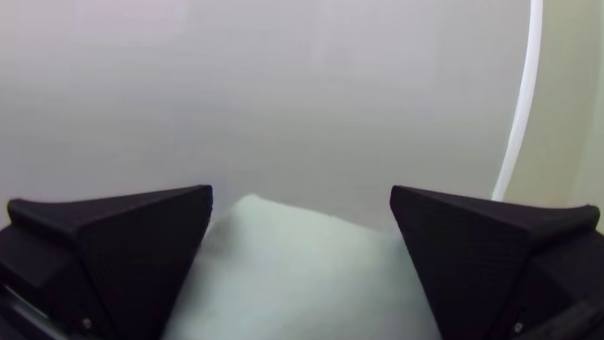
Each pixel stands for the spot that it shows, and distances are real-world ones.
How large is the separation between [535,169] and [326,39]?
42.6 centimetres

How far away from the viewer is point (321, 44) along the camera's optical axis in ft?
0.743

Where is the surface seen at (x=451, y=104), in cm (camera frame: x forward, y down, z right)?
(30.8, -7.6, 18.9)

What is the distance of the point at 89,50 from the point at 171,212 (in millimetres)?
191

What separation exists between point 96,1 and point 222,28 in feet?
0.377

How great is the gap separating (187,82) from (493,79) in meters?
0.396

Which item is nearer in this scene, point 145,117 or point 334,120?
point 145,117

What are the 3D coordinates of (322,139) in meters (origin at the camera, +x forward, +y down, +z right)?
(0.264, -0.029, 0.019)

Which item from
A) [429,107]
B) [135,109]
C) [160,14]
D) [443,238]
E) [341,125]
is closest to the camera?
[443,238]

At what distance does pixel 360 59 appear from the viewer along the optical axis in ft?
0.800

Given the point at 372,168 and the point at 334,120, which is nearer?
the point at 334,120

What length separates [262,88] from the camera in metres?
0.226

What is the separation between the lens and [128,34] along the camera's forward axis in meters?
0.171

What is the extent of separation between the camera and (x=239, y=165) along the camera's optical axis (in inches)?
9.67

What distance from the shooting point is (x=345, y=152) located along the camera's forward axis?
0.915ft

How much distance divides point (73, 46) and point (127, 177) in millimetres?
124

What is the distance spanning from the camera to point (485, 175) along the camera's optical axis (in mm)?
401

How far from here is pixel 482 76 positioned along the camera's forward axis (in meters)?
0.312

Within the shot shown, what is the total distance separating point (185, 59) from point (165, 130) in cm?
6.2

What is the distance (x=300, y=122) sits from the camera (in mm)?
250

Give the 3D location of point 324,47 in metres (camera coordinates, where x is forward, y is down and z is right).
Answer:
(0.228, -0.106, 0.019)

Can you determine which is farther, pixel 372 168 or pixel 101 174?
pixel 372 168

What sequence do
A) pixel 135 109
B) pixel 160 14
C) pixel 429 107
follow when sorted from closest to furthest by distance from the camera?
pixel 160 14 → pixel 135 109 → pixel 429 107
